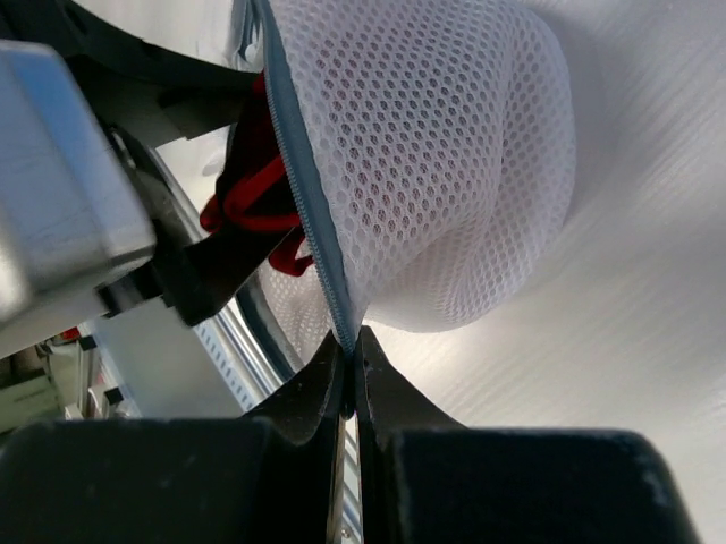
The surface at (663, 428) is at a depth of 19 centimeters.
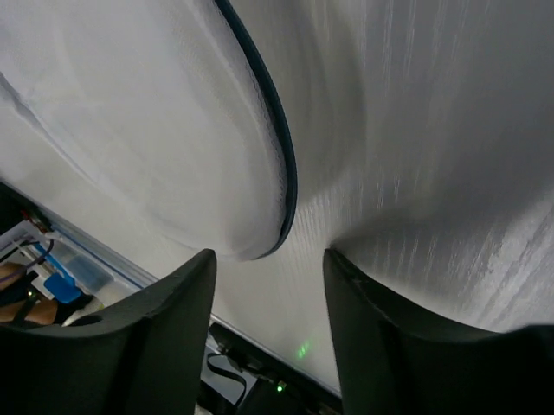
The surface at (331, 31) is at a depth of 8 centimeters.
